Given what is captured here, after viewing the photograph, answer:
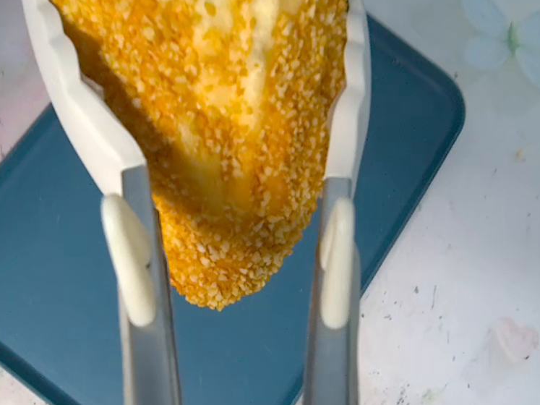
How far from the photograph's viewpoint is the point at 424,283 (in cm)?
39.9

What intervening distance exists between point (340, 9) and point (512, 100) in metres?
0.39

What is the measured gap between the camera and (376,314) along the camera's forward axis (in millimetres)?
385

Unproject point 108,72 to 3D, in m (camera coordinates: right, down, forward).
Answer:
(-0.039, -0.028, 0.120)

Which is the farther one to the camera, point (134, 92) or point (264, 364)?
point (264, 364)

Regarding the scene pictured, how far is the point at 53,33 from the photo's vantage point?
0.385 feet

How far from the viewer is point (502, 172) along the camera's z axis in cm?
44.1

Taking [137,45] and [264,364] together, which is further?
[264,364]

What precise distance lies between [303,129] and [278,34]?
22 millimetres

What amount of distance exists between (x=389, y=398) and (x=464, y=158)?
0.20 m

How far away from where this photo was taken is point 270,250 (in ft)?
0.44

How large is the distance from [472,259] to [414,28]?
198 mm

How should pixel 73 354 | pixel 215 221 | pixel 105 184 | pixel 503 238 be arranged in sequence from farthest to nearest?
pixel 503 238 > pixel 73 354 > pixel 215 221 > pixel 105 184

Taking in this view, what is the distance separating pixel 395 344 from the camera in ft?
1.25

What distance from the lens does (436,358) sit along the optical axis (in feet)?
1.26

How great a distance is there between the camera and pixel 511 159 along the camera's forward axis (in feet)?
1.47

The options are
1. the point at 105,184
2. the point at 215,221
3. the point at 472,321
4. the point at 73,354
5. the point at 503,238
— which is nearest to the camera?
the point at 105,184

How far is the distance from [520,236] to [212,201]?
0.38 metres

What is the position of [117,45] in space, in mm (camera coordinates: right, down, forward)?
(-36, -33, 118)

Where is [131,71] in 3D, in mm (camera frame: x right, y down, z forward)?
(-33, -28, 119)

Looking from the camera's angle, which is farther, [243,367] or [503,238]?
[503,238]

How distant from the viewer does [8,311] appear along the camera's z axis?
1.092 feet

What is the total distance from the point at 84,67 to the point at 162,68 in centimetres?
2.0
